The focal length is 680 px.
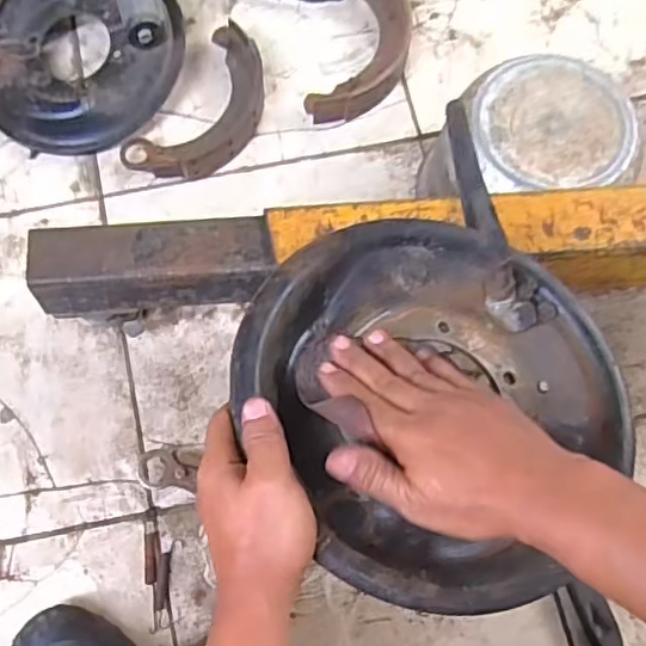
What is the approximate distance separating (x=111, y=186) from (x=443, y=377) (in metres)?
0.59

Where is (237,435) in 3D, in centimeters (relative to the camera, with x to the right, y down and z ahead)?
(-5.3, 7.0, 40.7)

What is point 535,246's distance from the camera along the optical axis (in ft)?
2.24

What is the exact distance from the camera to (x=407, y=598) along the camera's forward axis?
379 mm

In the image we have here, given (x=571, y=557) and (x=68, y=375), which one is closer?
(x=571, y=557)

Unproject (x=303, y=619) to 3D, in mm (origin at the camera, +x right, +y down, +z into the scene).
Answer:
(-19, 308, 664)

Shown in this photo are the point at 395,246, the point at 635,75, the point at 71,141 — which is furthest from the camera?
the point at 635,75

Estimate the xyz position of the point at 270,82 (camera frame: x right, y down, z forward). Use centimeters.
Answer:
(-7.2, -29.0, 95.2)

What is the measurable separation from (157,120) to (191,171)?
3.68 inches

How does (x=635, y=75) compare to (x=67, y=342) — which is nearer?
(x=67, y=342)

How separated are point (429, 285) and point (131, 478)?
40.9 centimetres

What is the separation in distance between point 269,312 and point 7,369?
0.46 metres

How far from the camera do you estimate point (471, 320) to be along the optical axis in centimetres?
49.9

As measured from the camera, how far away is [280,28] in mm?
990

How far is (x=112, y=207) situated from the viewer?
0.86 meters

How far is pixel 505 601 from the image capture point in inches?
15.49

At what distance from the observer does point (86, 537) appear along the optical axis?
2.264 feet

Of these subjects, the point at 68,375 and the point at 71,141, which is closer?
the point at 68,375

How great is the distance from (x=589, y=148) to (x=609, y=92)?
0.07 m

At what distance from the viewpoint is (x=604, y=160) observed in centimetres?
77.6

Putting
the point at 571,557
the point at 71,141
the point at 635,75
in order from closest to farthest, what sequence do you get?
1. the point at 571,557
2. the point at 71,141
3. the point at 635,75

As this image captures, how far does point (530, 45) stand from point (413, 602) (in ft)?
2.72

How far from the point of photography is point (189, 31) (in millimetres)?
970
